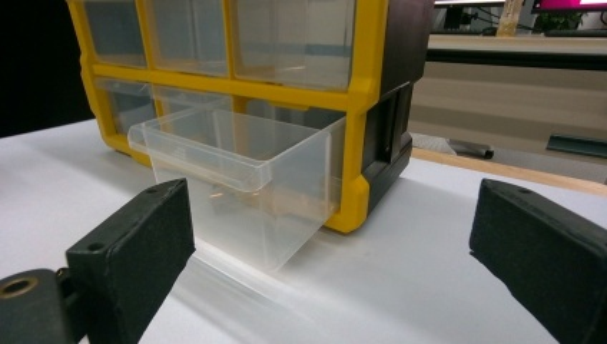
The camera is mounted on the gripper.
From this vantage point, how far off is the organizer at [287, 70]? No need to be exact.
About 25 centimeters.

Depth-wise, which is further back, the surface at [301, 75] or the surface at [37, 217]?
The surface at [37, 217].

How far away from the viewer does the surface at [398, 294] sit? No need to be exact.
About 21 centimeters.

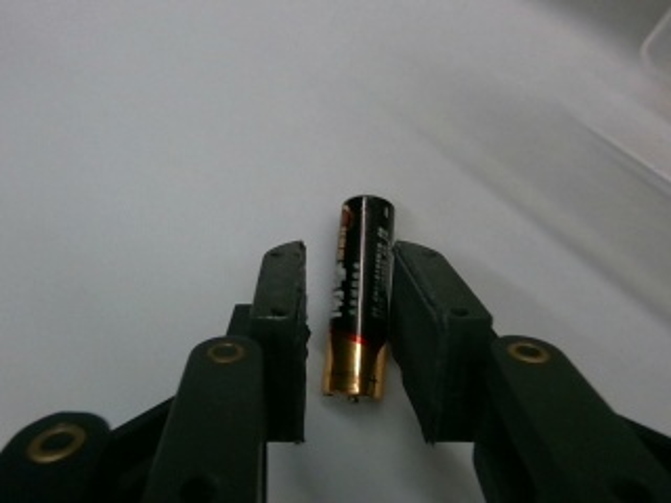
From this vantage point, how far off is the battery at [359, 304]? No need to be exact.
About 11 centimeters.

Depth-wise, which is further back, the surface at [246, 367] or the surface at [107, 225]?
The surface at [107, 225].

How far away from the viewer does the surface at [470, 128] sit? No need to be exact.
About 14 centimeters.

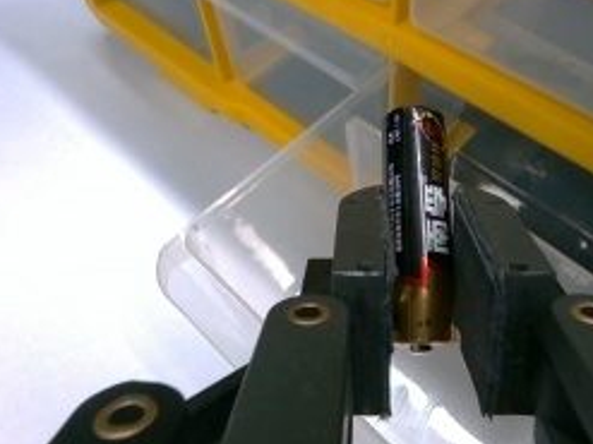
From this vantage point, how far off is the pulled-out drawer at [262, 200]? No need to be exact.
About 16 centimeters.

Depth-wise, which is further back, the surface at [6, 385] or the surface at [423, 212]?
The surface at [6, 385].

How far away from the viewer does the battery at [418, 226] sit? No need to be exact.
About 9 centimeters.

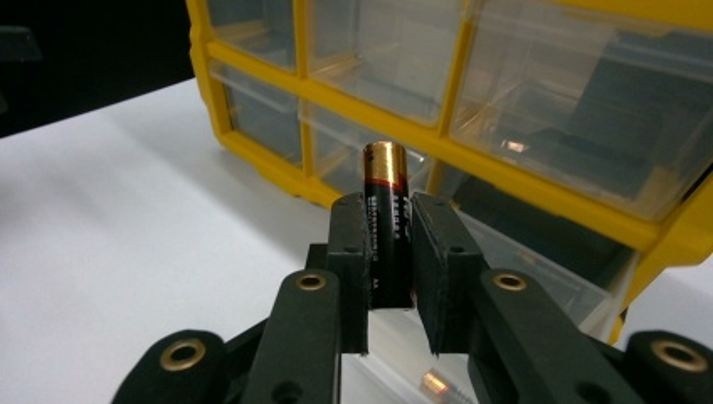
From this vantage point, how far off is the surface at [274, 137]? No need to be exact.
About 35 centimeters.

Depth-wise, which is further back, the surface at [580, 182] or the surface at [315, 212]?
The surface at [315, 212].

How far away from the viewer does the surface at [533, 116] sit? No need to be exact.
About 18 centimeters.

